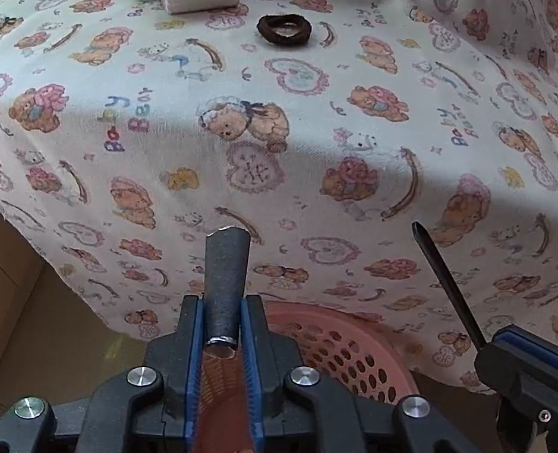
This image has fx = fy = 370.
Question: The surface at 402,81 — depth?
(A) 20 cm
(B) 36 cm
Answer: A

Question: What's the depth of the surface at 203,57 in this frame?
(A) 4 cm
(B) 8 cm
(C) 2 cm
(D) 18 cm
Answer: D

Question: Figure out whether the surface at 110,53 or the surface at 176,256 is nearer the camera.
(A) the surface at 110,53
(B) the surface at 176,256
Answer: A

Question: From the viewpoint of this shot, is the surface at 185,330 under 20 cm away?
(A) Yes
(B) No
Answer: A

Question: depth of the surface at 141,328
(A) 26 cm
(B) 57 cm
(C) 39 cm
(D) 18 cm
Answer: C

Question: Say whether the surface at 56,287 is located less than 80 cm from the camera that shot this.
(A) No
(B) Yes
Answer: B

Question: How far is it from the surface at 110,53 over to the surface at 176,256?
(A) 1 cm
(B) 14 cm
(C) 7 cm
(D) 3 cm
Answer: B

